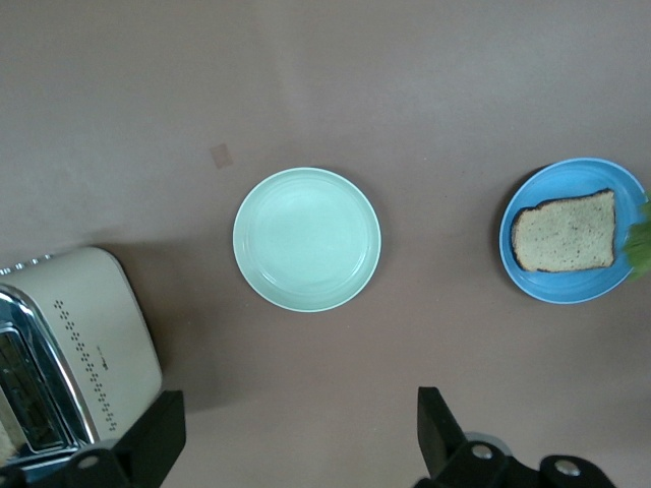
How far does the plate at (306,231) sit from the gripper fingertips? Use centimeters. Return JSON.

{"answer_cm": 39.0}

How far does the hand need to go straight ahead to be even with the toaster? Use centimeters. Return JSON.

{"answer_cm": 25.5}

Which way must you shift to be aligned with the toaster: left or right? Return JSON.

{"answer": "left"}

